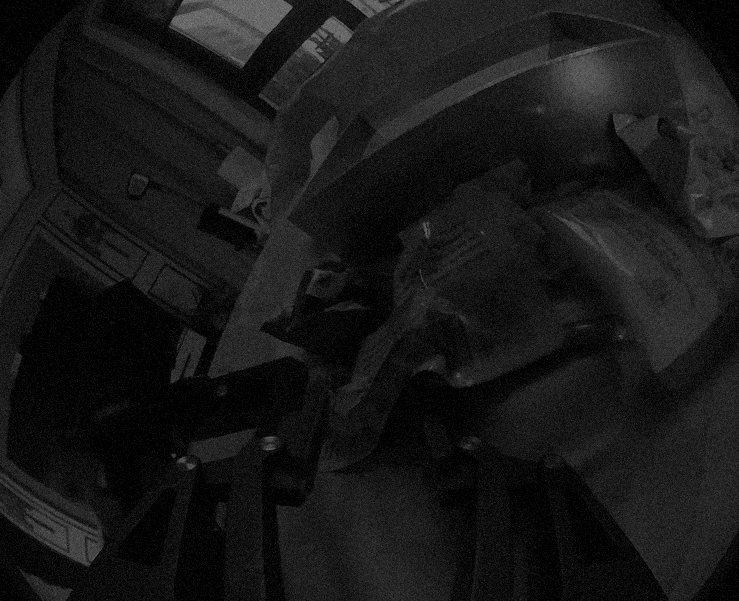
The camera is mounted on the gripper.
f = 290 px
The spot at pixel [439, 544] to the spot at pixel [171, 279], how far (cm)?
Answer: 256.1 centimetres
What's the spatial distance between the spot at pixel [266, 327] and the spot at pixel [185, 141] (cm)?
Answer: 147.0 centimetres
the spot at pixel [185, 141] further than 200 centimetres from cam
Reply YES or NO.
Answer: NO
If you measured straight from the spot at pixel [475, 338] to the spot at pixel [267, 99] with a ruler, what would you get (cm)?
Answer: 154.5 centimetres
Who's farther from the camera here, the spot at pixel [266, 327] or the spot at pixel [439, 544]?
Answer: The spot at pixel [266, 327]
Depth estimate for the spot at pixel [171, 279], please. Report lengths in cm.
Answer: 197.2 centimetres
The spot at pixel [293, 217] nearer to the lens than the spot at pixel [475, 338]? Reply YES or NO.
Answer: NO
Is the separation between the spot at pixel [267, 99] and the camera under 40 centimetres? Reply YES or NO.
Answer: NO
